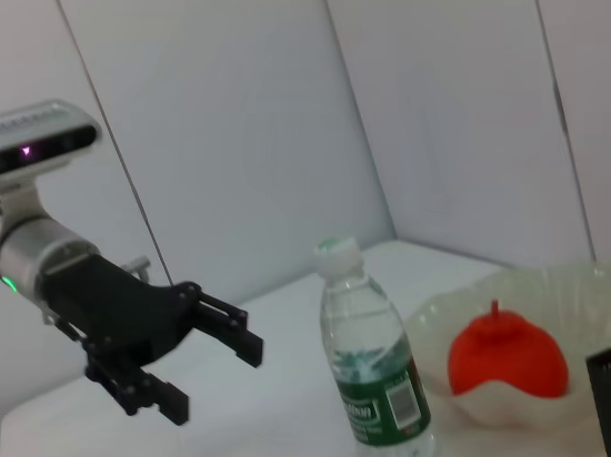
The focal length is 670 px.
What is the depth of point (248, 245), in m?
0.964
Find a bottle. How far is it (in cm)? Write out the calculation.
Position in the image: (364, 339)
Endpoints: (331, 369), (408, 343)
Apparent size = sqrt((408 - 331)^2 + (369 - 343)^2) = 81 px
True size: about 5.7 cm
Depth = focal length * true size / apparent size = 670 * 5.7 / 81 = 47.1 cm
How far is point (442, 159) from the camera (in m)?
0.821
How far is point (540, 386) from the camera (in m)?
0.494
